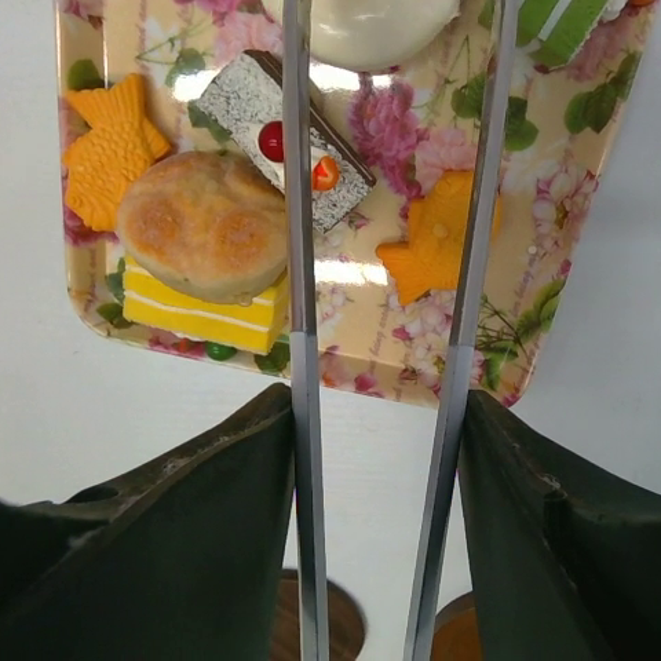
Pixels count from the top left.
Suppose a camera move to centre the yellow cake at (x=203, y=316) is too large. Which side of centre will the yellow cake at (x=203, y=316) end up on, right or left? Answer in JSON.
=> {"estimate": "right"}
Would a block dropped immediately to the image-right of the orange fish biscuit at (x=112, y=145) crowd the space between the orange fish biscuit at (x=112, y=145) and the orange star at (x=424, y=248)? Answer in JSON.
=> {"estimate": "yes"}
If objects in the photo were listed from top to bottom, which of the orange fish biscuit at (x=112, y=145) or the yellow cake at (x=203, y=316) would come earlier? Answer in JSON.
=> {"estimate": "the orange fish biscuit"}
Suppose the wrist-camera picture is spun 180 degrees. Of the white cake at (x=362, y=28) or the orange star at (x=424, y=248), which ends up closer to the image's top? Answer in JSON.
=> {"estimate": "the orange star"}
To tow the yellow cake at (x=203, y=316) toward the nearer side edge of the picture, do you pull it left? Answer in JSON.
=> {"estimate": "yes"}
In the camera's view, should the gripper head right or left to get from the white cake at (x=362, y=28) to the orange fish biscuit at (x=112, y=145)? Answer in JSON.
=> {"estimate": "left"}
